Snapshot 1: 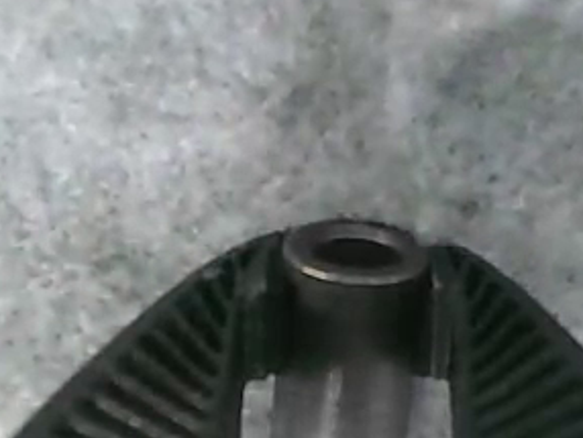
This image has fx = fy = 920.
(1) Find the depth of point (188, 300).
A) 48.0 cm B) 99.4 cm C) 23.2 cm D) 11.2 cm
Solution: D)
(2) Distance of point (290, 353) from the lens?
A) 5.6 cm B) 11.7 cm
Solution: B)
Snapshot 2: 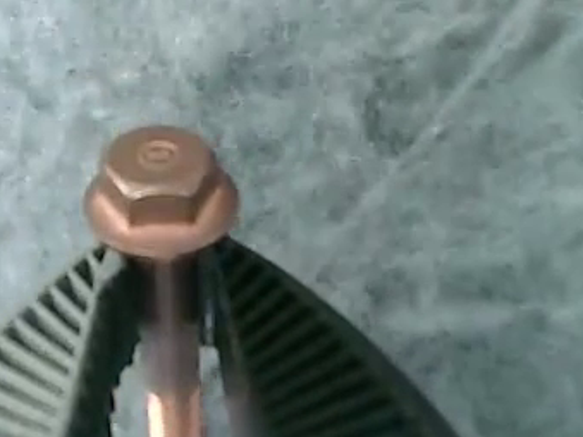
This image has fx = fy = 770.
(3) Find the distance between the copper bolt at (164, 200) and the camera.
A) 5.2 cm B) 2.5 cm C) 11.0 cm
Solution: C)
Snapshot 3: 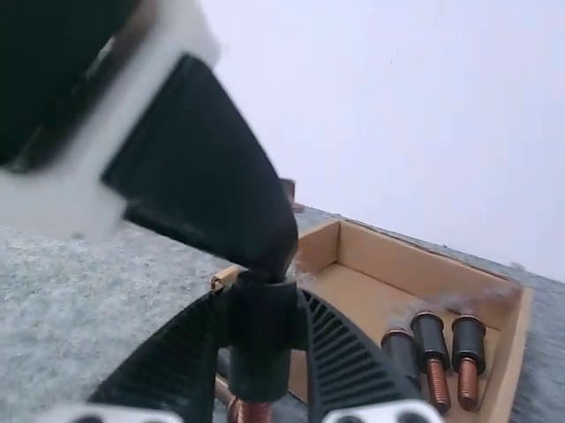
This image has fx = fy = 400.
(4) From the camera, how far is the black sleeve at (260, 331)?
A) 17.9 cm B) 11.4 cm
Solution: B)
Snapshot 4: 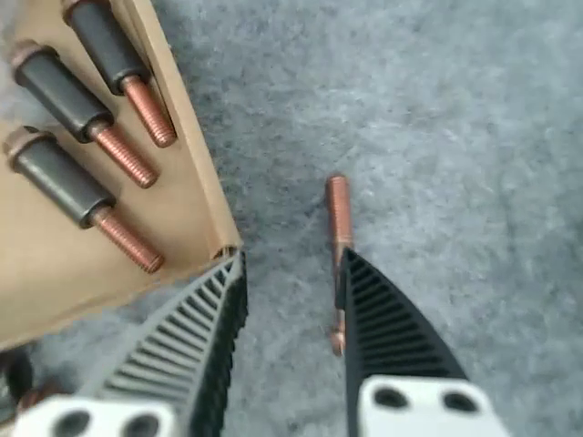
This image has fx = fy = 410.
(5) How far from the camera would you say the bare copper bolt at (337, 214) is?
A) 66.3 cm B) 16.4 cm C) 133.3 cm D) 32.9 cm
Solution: B)
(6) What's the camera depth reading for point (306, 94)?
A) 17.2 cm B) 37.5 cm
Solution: A)
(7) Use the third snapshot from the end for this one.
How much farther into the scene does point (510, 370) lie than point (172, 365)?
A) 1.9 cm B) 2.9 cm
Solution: B)
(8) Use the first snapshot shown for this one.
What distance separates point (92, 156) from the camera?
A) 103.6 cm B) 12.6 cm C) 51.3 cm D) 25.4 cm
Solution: B)
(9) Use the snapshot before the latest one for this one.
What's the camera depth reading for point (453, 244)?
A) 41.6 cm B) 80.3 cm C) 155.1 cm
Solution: A)
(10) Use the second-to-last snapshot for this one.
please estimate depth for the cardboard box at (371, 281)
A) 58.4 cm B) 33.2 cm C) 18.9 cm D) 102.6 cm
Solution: B)
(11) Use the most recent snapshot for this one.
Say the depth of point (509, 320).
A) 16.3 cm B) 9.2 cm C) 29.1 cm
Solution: A)
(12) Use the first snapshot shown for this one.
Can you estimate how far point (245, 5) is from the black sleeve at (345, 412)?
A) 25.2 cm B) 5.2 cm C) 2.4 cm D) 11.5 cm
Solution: B)
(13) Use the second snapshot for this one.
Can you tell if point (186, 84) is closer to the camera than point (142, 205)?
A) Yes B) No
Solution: B)
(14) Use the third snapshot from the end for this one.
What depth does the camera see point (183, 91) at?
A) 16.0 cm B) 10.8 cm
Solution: A)
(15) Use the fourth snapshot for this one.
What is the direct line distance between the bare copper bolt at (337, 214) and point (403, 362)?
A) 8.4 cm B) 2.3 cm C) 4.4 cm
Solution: A)
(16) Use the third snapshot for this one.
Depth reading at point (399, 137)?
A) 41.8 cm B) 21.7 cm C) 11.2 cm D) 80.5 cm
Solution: A)
